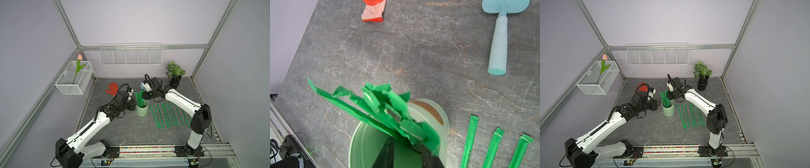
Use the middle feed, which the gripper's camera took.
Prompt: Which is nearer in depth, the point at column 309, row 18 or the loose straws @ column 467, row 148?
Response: loose straws @ column 467, row 148

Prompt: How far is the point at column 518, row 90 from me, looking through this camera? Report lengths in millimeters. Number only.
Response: 213

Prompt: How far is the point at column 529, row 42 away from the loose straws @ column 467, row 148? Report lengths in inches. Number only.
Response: 8.3

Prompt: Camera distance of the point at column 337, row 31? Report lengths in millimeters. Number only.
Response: 383

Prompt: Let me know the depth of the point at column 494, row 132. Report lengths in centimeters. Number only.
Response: 22.1

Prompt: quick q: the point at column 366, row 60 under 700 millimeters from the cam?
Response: Yes

